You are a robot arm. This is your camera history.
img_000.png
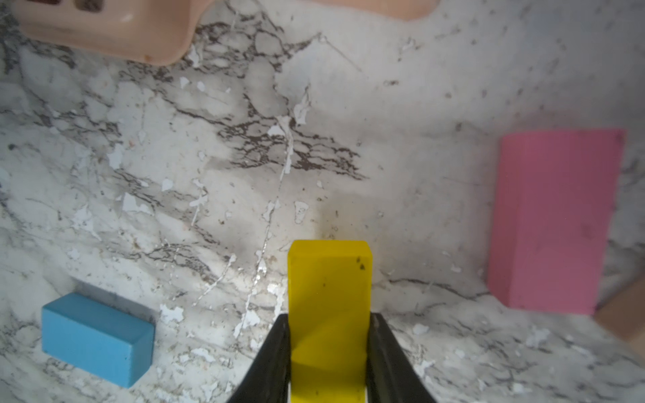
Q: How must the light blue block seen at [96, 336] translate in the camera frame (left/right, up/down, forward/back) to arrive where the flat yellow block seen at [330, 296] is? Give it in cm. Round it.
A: right 12; up 4; back 4
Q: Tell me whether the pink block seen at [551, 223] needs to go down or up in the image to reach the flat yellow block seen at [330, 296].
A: down
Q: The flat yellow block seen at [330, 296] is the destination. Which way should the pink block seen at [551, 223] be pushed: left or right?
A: left
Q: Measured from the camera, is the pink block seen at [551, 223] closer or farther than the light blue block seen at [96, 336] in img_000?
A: closer
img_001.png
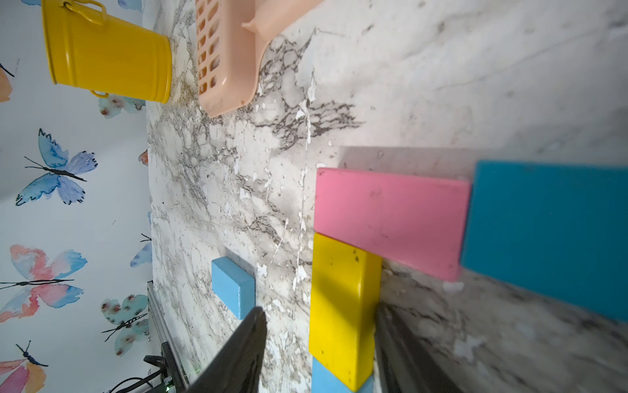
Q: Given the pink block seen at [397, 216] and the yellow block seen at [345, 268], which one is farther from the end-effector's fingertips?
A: pink block
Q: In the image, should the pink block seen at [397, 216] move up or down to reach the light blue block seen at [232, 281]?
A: down
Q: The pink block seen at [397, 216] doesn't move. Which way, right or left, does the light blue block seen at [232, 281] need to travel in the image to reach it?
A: right
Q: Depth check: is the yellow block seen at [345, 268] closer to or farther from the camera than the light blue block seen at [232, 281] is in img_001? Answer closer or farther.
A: closer
